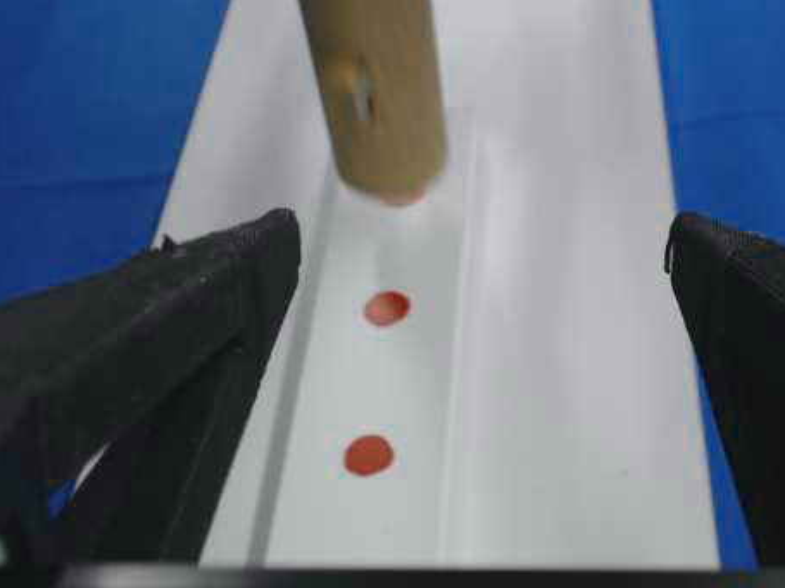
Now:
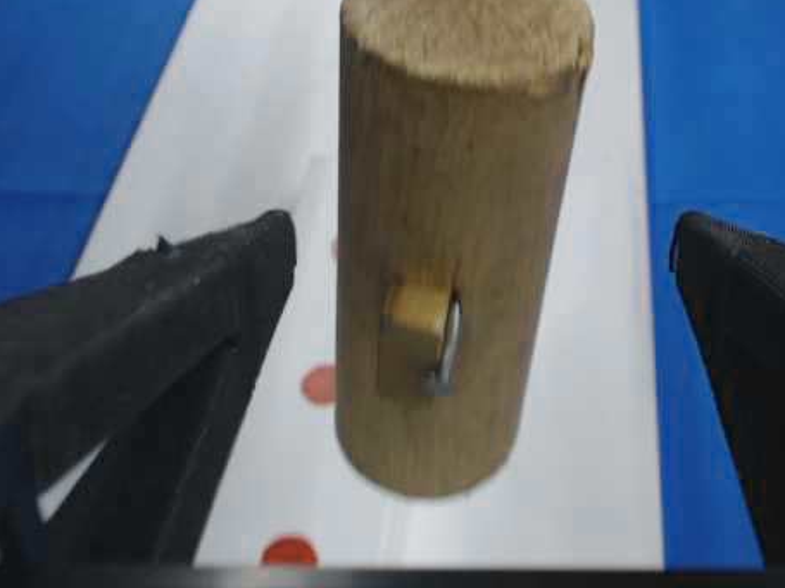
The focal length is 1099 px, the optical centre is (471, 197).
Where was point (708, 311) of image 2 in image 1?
on the gripper
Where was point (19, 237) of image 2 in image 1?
[98, 223]
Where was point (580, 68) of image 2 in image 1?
moved
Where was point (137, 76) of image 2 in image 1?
[186, 70]
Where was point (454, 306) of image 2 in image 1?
moved
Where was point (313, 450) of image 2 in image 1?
[376, 373]
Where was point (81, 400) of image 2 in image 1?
on the gripper
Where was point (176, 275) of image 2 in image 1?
on the gripper
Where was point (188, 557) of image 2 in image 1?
on the gripper
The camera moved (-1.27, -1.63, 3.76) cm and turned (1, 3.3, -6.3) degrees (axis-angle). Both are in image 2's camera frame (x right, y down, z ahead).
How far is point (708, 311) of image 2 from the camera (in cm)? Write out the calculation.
Match in image 1: it moves with the camera, so can't triangulate
Estimated depth ≈ 14.8 cm
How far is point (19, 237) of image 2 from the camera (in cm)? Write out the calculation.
Match in image 1: (98, 223)
Lens distortion: small
Without the rotation = (98, 223) rotated by (-1, -3.3, 6.3) degrees = (24, 197)
Shift in y = 197 - 237 = -40 px
Pixels from centre = 197 - 197 = 0 px
Depth = (focal length · move down - pixels from centre · move ahead) / shift = (1099 · (-1.63) - 0 · 3.76) / (-40) = (-1791.37 - 0) / (-40) = -1791.37 / (-40) = 44.8 cm
